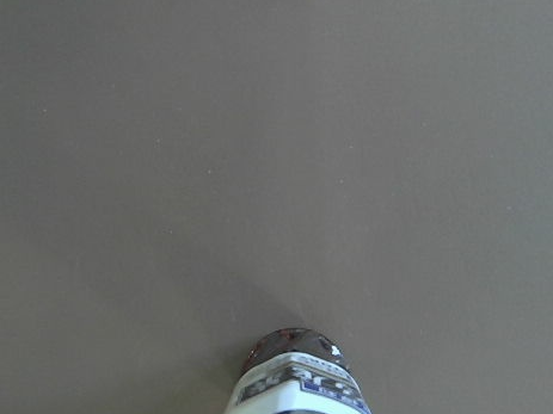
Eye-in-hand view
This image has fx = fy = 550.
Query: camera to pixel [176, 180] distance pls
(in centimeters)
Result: 35.5
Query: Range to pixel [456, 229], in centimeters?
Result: 34.5
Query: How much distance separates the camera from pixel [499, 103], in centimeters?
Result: 35.2
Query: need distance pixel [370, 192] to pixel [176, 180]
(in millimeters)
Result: 124
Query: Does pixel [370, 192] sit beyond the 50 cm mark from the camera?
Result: No.
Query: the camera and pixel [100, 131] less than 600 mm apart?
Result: Yes.
